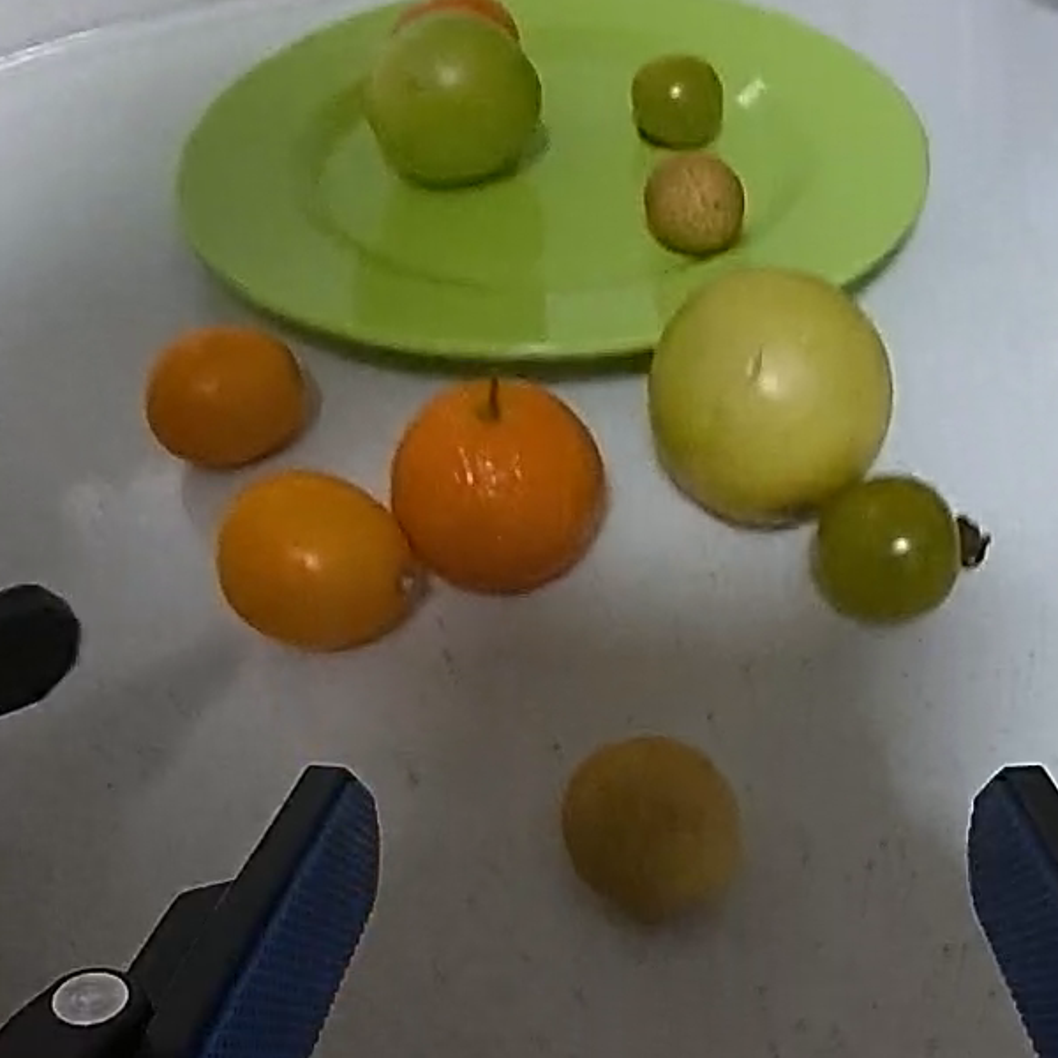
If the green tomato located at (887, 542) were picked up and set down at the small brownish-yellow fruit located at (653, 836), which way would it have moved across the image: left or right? Left
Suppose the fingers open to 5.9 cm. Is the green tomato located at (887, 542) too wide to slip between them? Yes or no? No
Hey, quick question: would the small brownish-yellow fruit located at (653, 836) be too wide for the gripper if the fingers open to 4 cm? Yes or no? No
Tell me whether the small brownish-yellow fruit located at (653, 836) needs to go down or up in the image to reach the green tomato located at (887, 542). Up
